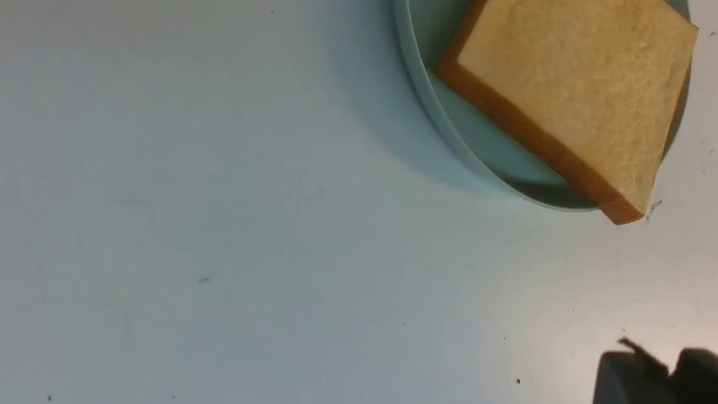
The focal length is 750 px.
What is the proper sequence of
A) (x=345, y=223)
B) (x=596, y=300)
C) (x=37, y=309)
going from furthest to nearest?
(x=596, y=300), (x=345, y=223), (x=37, y=309)

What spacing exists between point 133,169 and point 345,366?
0.345 feet

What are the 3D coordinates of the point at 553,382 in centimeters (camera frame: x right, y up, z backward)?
(8.8, -8.2, -33.6)

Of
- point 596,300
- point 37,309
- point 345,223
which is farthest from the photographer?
point 596,300

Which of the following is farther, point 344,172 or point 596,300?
point 596,300

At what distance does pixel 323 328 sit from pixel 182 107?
0.093m

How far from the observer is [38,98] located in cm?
22.6

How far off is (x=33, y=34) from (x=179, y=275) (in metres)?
0.085

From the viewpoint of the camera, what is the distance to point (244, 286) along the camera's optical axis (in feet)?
0.843

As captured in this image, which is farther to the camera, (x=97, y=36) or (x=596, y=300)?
(x=596, y=300)

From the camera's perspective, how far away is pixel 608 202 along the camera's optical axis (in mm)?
324

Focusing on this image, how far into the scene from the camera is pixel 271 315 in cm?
26.2

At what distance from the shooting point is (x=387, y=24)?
11.66 inches

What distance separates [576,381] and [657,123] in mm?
123

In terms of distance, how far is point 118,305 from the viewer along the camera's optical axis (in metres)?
0.234

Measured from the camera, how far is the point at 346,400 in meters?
0.276

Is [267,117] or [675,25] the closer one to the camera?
[267,117]

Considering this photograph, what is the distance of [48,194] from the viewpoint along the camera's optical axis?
0.225 metres

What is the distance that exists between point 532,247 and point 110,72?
0.194 metres

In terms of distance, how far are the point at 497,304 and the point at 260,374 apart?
0.373 ft

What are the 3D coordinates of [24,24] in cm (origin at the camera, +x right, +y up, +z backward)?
(-9.9, 5.2, -22.5)

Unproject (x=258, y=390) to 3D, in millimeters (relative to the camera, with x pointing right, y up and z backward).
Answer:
(-35, -65, -258)

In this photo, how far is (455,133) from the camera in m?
0.294
